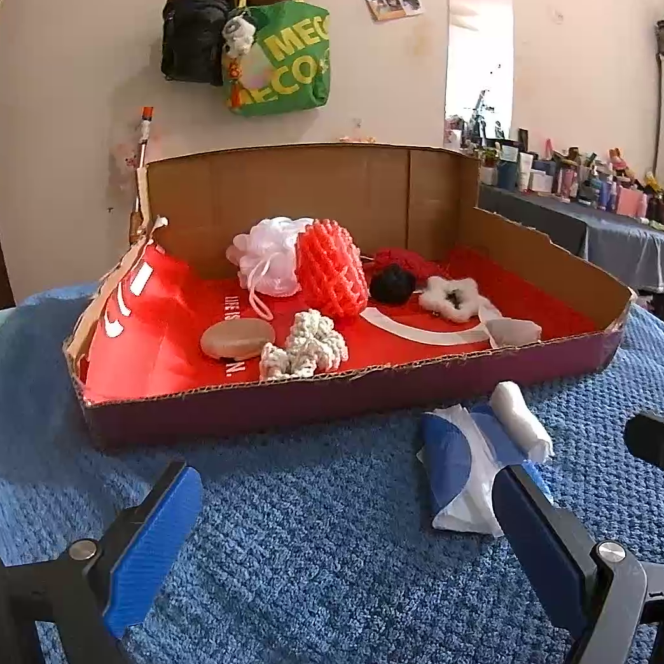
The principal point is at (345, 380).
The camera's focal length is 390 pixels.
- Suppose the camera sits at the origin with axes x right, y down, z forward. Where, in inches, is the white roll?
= (3.6, 1.2, 7.1)
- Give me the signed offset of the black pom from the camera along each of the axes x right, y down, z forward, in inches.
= (1.7, -2.6, 13.4)
